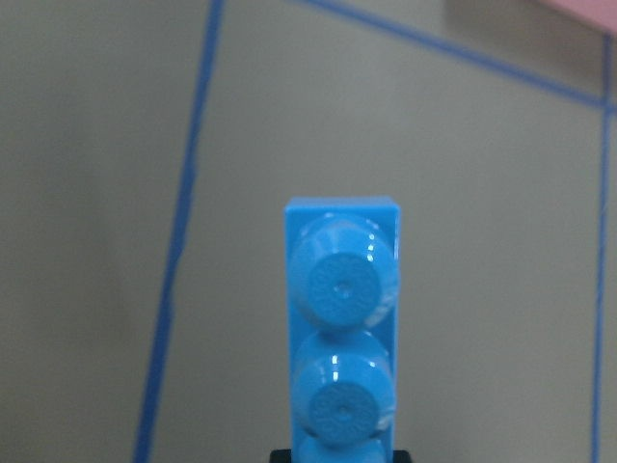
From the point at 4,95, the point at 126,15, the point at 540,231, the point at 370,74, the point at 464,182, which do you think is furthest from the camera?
the point at 540,231

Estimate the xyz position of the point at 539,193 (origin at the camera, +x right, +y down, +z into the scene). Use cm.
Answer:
(19.3, -3.4, 37.6)

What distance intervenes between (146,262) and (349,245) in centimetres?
20.3

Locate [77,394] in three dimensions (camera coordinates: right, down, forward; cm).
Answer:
(-13.5, 9.3, 26.0)

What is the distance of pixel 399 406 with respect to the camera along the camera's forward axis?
0.33m

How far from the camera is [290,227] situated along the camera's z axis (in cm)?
11.6

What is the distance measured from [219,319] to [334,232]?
0.20 metres

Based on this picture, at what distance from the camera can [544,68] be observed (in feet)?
1.24

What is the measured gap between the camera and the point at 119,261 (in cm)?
26.7

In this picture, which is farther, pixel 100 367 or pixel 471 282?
pixel 471 282

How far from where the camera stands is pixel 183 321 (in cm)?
28.0

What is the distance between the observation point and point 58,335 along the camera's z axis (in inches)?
10.14

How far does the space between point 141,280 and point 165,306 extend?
2.2cm

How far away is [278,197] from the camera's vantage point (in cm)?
30.0

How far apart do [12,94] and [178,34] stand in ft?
0.33

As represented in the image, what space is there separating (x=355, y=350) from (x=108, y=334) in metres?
0.20

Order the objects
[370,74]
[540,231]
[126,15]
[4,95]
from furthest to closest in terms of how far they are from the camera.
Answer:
[540,231]
[370,74]
[126,15]
[4,95]

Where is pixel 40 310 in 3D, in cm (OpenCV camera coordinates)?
(-15.3, 4.3, 25.5)

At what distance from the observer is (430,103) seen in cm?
34.1

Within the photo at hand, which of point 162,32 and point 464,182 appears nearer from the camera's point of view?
point 162,32

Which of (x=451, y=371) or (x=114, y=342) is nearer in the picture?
(x=114, y=342)

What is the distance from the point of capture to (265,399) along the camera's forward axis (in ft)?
0.97

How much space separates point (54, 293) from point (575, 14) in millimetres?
459
